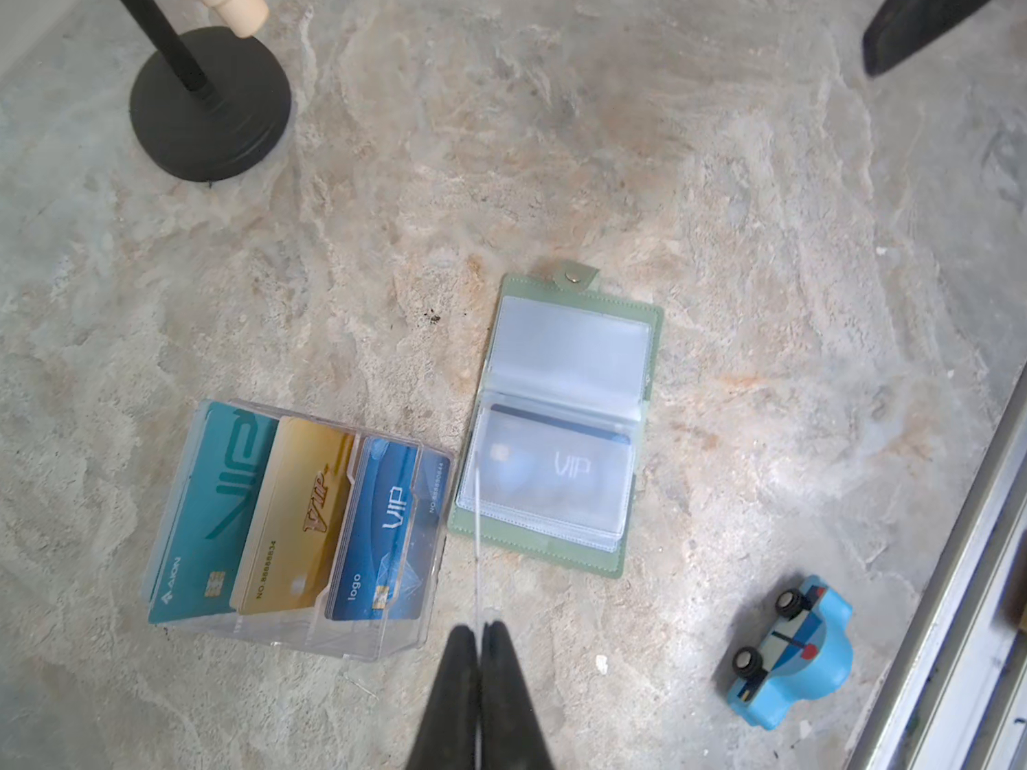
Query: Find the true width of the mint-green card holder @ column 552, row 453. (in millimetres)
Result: 103 mm
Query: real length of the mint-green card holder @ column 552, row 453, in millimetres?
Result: 172 mm
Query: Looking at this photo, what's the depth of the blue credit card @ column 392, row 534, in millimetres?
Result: 248 mm
